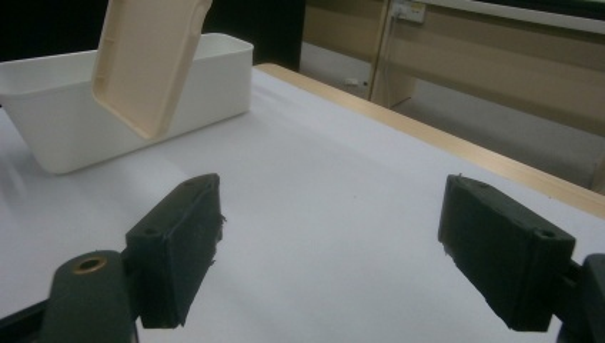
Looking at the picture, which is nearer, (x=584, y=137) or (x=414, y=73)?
(x=414, y=73)

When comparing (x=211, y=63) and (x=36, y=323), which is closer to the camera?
(x=36, y=323)

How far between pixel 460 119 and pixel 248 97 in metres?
1.937

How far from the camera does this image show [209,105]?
40.3cm

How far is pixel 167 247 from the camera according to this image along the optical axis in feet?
0.213

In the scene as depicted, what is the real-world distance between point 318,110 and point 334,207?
221 mm

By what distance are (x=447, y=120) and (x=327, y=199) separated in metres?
1.936

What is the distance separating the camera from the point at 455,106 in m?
2.185

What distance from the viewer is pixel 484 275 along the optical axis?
0.242 ft

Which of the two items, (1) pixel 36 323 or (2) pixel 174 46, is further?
(2) pixel 174 46

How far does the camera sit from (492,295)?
0.231 feet

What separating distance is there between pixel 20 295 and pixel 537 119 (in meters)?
2.609

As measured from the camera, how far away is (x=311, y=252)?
266mm

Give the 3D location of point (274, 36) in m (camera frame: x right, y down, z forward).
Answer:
(-0.114, -0.549, 1.265)

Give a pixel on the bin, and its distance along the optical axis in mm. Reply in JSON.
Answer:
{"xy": [64, 135], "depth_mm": 300}

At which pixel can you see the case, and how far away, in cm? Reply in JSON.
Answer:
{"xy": [146, 60], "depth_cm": 22.9}

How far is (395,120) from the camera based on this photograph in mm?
521

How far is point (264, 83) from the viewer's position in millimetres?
562

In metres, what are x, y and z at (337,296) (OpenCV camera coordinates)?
(0.026, 0.094, 0.233)
